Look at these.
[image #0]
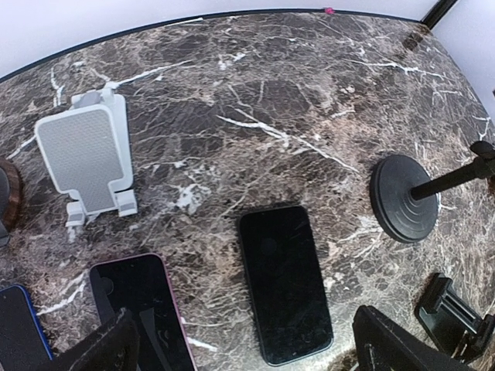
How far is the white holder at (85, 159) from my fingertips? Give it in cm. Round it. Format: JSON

{"answer_cm": 17}

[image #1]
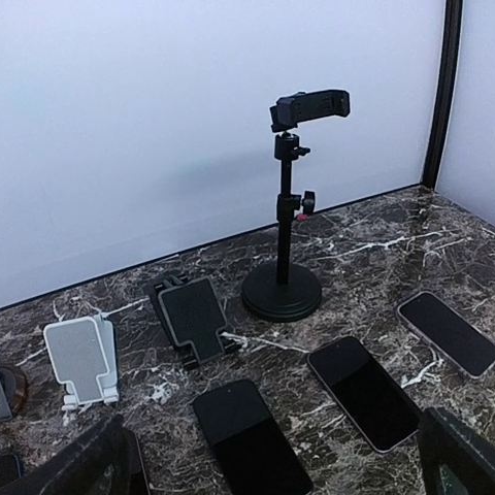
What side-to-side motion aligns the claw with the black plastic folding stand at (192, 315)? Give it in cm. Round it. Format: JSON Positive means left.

{"left_cm": 9}

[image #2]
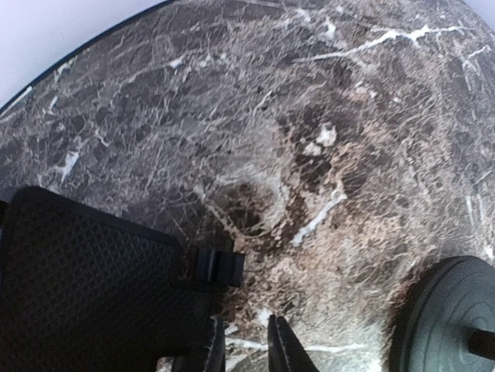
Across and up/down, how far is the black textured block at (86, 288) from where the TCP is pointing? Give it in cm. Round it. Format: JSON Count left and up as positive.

{"left_cm": 5, "up_cm": 3}

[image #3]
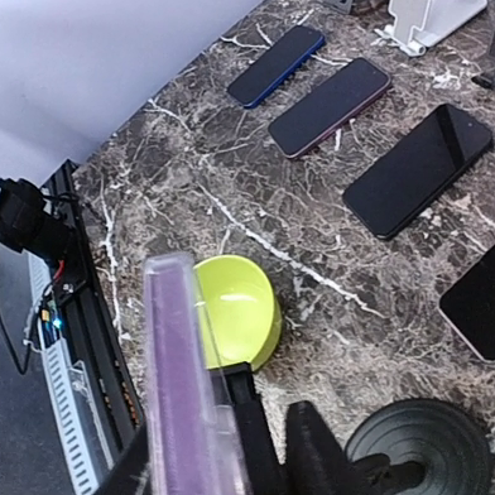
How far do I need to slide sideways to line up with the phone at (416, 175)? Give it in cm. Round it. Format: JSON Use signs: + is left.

{"left_cm": -16}

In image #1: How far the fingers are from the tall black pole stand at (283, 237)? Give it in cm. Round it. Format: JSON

{"answer_cm": 36}

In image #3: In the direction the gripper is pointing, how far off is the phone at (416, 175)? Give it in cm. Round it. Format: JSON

{"answer_cm": 28}

